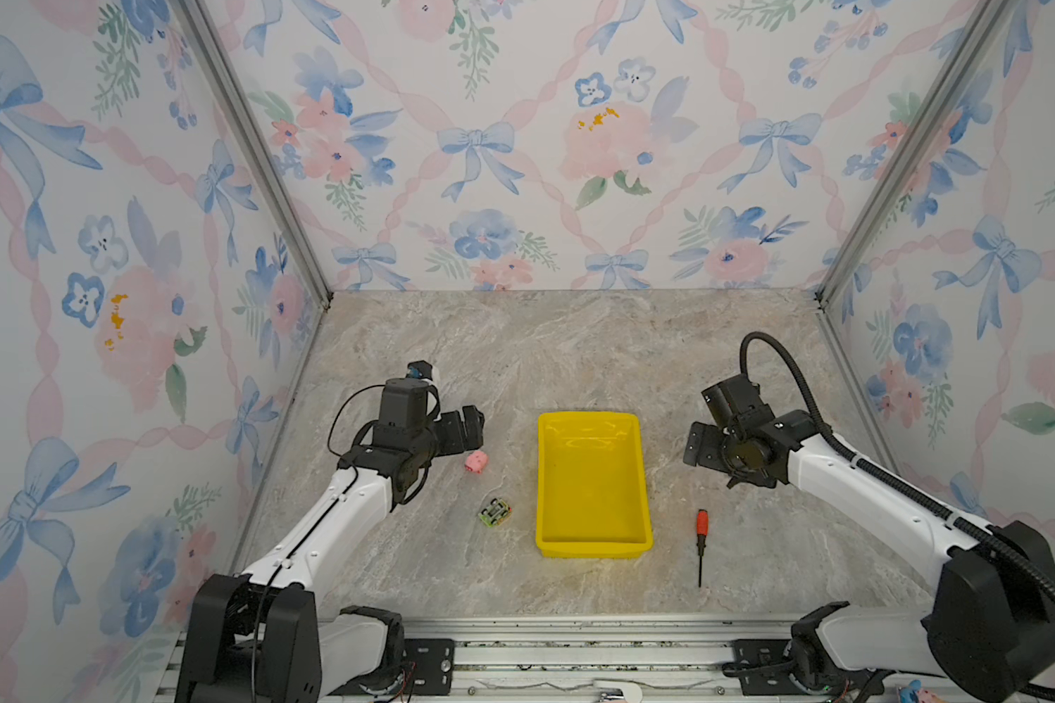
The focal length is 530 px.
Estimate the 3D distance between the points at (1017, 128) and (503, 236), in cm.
87.6
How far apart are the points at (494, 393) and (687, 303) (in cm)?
49.9
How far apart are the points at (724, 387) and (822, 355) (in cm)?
55.2
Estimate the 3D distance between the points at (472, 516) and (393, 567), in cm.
14.6
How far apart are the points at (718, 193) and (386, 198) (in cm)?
66.9
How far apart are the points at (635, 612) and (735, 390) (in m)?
0.39
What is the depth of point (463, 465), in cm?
94.4
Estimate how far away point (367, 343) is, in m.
1.14
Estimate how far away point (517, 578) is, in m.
0.84
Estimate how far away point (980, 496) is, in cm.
82.9
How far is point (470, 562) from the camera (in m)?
0.85
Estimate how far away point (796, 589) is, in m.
0.83
